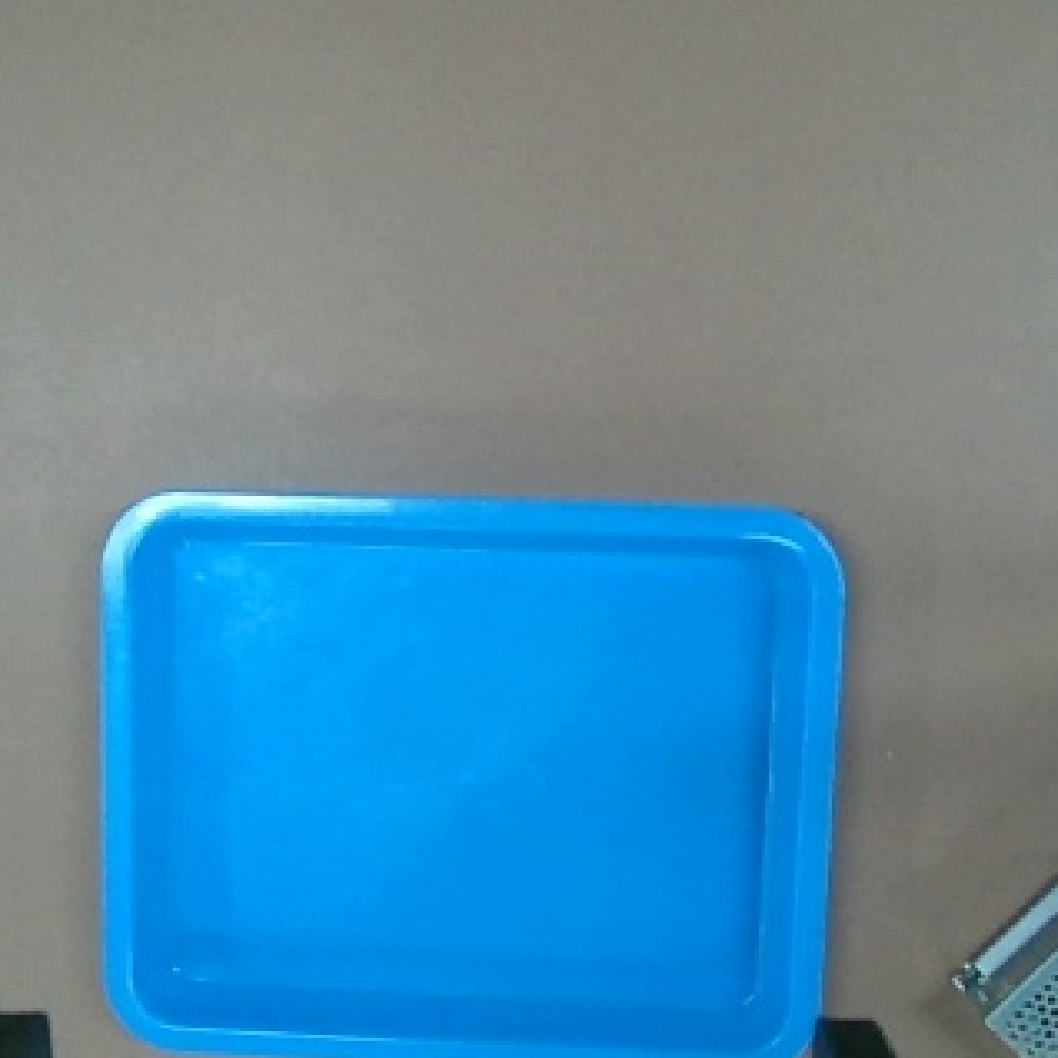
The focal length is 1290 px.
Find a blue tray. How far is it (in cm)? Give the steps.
Pixel: (470, 773)
Edge pixels: (107, 773), (829, 796)
Size in the image = √((829 - 107)² + (796 - 773)²) = 722 px
Physical size ≈ 33.1 cm
Distance = focal length × physical size / size in the image = 1290 × 33.1 / 722 = 59.1 cm
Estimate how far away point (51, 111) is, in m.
0.592
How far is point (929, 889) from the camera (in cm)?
61.1
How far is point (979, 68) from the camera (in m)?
0.575
